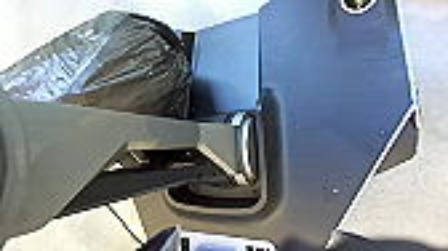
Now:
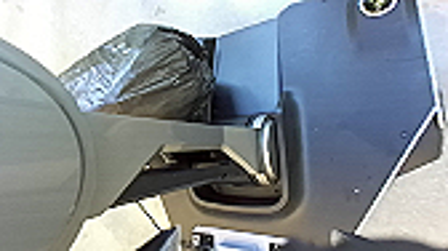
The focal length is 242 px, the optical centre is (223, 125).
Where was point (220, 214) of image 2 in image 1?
[196, 217]
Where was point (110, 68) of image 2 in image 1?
[75, 55]
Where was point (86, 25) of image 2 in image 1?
[55, 18]
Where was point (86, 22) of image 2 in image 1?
[55, 15]
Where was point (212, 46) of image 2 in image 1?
[190, 41]
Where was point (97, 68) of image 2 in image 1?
[59, 55]
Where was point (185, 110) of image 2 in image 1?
[160, 104]
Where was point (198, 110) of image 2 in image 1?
[174, 105]
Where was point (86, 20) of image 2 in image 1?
[55, 12]
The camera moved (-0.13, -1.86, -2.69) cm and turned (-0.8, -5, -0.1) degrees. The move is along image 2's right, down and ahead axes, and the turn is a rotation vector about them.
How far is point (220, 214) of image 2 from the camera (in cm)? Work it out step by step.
Same point in image 1: (196, 217)
Lens distortion: small
Corrected for the turn = (196, 217) rotated by (0.8, 5, 0.1) degrees = (217, 213)
Parallax in x = 217 - 220 = -3 px, too small to triangulate
Depth ≈ 51.6 cm
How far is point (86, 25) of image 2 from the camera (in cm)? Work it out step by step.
Same point in image 1: (55, 18)
Lens distortion: small
Corrected for the turn = (55, 18) rotated by (0.8, 5, 0.1) degrees = (84, 20)
Parallax in y = 20 - 25 = -5 px, too small to triangulate
Depth ≈ 127.3 cm
